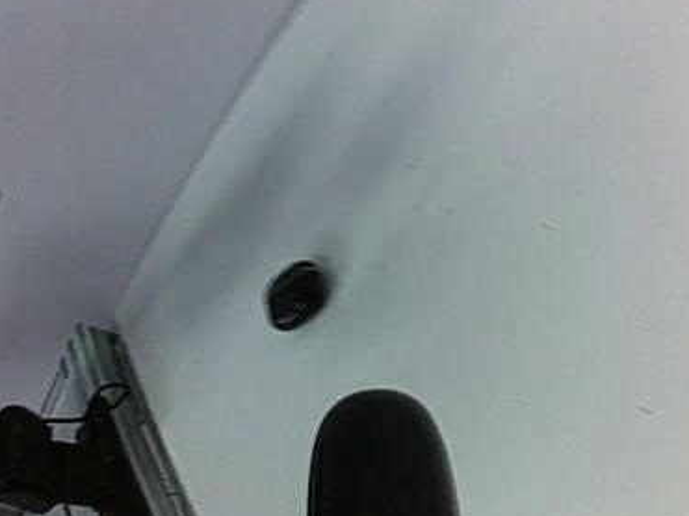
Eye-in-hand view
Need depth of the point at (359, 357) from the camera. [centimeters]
43.3 centimeters
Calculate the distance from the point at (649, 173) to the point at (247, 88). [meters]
0.459 meters
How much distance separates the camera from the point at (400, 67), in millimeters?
496 millimeters
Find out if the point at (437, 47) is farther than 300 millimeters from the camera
yes
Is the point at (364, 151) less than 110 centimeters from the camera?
yes
